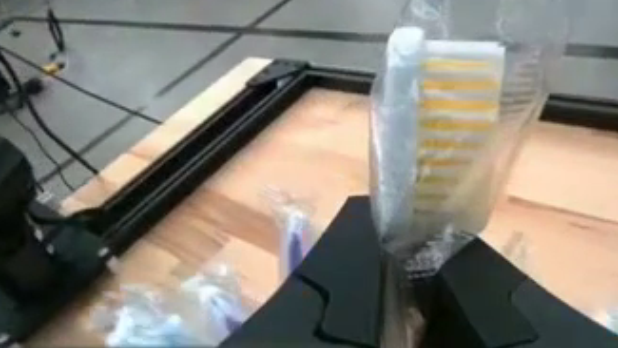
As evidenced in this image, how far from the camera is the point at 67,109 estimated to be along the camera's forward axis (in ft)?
11.585

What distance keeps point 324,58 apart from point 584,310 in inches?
101.12

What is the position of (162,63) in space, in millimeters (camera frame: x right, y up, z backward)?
(-847, 643, -3569)

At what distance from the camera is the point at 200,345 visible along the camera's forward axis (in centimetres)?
48.8

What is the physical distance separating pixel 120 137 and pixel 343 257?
3.064 metres

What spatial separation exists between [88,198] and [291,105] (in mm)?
261

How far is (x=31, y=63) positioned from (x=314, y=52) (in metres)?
2.392

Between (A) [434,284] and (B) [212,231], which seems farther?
(B) [212,231]

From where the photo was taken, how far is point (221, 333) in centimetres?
49.1

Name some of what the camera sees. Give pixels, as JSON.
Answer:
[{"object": "clear wrapper", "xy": [438, 116]}]

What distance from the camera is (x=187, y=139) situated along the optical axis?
722 mm

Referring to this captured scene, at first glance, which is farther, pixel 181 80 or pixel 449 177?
pixel 181 80

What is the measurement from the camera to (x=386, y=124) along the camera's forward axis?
86 millimetres

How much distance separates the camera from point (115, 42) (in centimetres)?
421.9

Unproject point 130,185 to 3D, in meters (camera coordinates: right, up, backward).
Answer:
(-0.197, -0.011, -0.693)

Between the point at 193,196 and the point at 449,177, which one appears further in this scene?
the point at 193,196

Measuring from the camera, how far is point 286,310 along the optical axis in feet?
0.223

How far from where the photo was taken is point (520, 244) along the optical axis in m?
0.447
